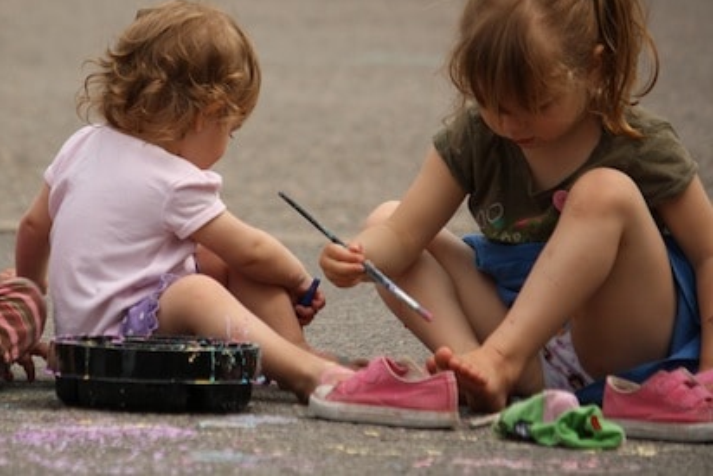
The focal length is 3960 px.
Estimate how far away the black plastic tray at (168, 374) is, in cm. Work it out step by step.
Edge pixels: (55, 373), (258, 377)
Actual span parallel to the image plane ≈ 38.4 cm
Span in pixels = √((258 − 55)² + (377 − 373)²) = 203 px
Distance = focal length × actual span / span in pixels = 3960 × 38.4 / 203 = 749.1 cm
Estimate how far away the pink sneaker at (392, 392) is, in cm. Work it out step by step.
Edge pixels: (309, 395), (458, 409)
Actual span parallel to the image plane ≈ 27.7 cm
Span in pixels = √((458 − 309)² + (409 − 395)²) = 150 px
Distance = focal length × actual span / span in pixels = 3960 × 27.7 / 150 = 731.3 cm
